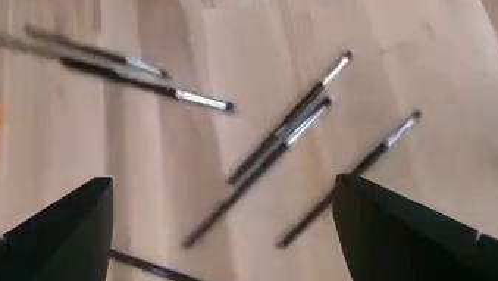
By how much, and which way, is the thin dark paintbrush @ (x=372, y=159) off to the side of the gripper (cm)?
11.9 cm to the right
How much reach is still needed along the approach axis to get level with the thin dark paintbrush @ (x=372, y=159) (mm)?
207 mm
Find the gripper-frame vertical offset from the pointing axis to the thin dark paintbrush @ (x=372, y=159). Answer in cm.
9.5 cm down
